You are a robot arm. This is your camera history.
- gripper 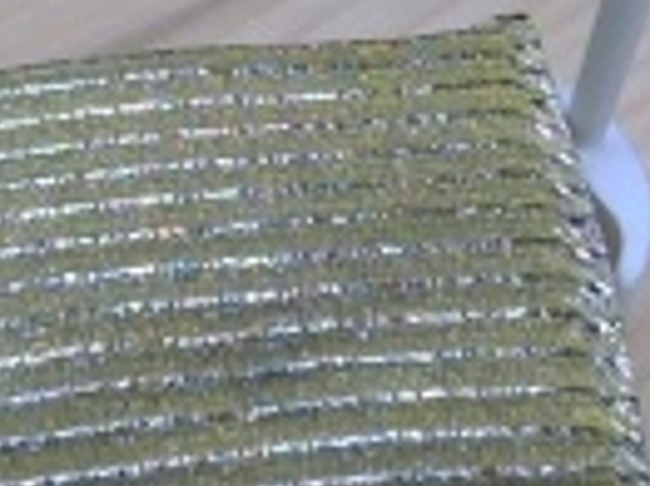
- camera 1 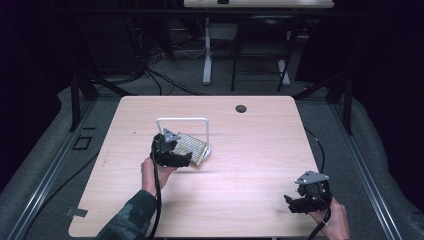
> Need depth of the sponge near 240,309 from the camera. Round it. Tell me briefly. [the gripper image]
Roughly 17 cm from the viewpoint.
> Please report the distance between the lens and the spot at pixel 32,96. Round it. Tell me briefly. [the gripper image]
Maybe 18 cm.
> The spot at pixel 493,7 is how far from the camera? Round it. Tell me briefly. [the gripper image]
Somewhere near 25 cm.
